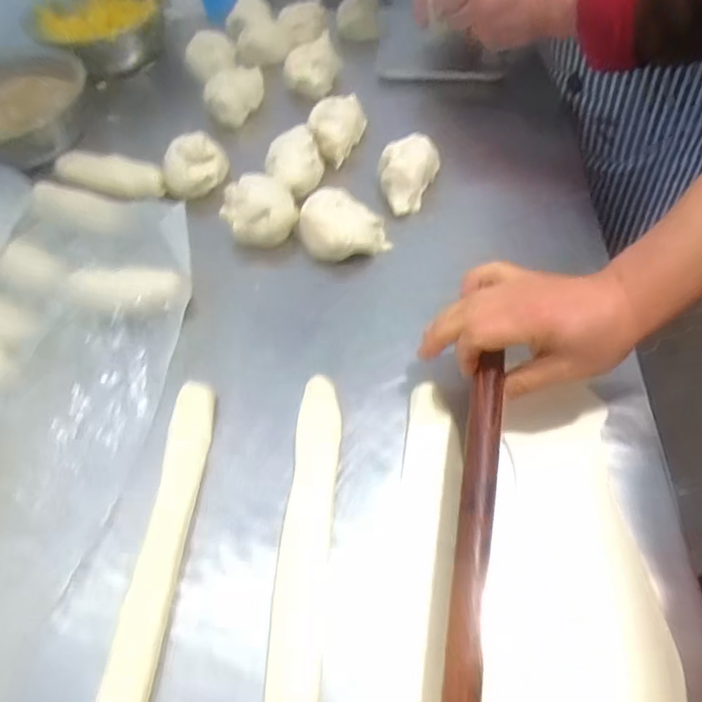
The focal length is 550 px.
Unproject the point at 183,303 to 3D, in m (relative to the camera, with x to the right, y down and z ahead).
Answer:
(-0.153, -0.044, 0.507)

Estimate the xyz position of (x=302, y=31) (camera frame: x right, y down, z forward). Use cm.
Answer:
(-6.8, -44.6, 77.1)

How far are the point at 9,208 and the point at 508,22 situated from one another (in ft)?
1.829

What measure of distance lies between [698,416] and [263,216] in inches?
47.70

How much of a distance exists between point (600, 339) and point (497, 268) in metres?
0.096

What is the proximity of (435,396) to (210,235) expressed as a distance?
29.7 cm

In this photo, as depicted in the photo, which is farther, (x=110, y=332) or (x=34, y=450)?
(x=110, y=332)

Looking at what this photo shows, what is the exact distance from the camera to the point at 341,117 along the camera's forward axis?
0.635 meters

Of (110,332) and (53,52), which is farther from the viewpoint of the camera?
(53,52)

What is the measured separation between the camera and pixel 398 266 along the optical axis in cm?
58.1

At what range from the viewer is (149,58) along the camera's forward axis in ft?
2.572

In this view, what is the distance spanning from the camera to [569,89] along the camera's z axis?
71.2cm

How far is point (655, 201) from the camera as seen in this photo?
753 mm

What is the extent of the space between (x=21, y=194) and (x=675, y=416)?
4.491ft

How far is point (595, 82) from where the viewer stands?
2.175ft

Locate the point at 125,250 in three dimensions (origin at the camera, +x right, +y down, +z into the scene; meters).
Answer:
(-0.220, -0.098, 0.538)

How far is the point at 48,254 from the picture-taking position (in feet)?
1.769

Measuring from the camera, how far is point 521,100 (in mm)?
734

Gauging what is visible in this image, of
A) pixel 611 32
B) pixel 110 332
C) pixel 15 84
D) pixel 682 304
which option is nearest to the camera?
pixel 682 304

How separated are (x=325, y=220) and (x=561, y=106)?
0.409 metres

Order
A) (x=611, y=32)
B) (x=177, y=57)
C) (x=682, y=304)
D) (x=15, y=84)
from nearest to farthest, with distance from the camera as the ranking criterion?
(x=682, y=304)
(x=611, y=32)
(x=15, y=84)
(x=177, y=57)

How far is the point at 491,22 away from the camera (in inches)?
23.47

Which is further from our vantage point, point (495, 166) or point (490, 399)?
point (495, 166)
